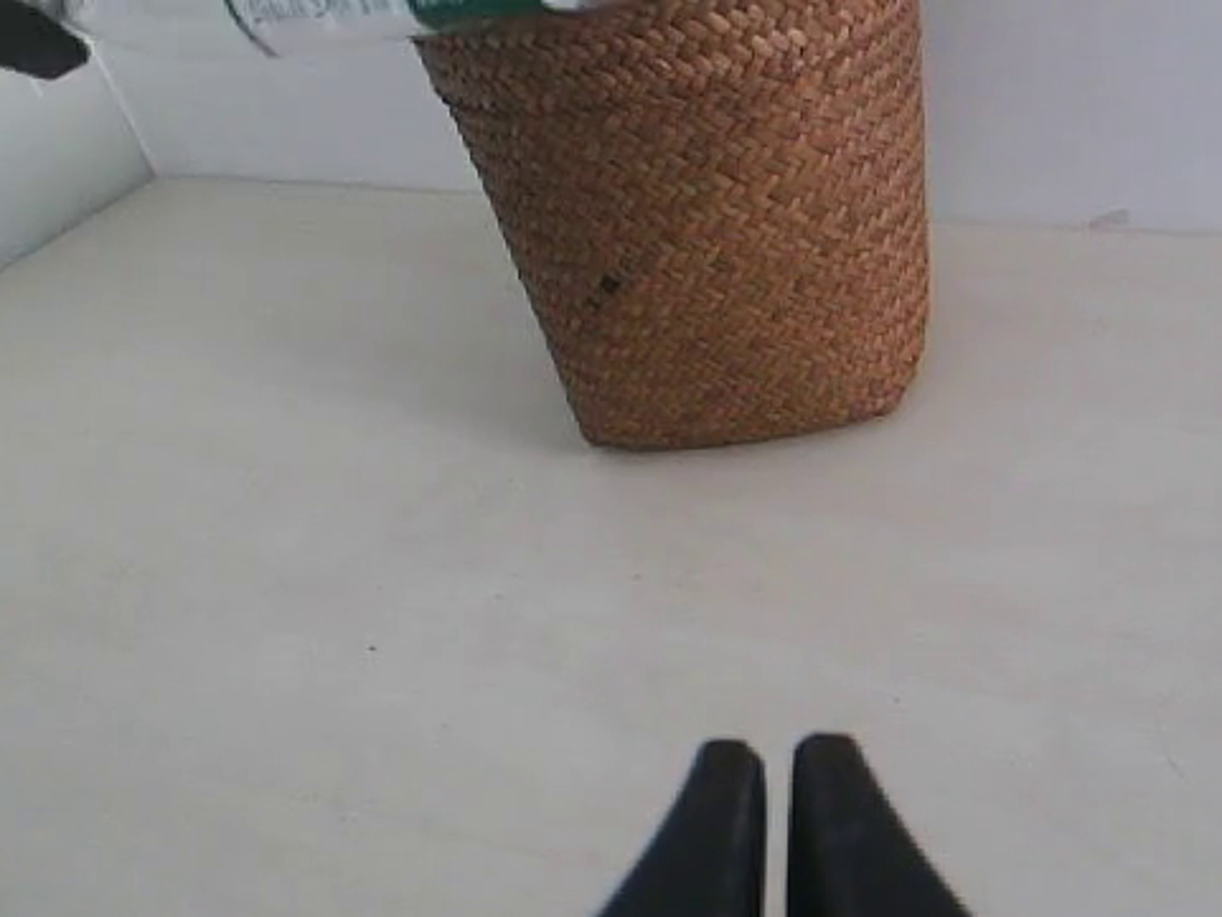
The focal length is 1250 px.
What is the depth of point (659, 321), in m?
0.552
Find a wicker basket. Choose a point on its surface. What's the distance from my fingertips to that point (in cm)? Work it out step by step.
Where the fingertips would meet: at (777, 825), depth ≈ 12.0 cm
Wicker basket: at (699, 156), depth ≈ 49.6 cm
Ahead = object depth − fingertip depth = 49.6 − 12.0 = 37.6 cm
Right of the fingertips ≈ -3.2 cm
Down from the fingertips ≈ -16.5 cm
Straight-line distance = √(ahead² + right² + down²) = √(37.6² + (-3.2)² + (-16.5)²) = 41.2 cm
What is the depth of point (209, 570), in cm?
61.2
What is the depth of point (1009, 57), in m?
0.661
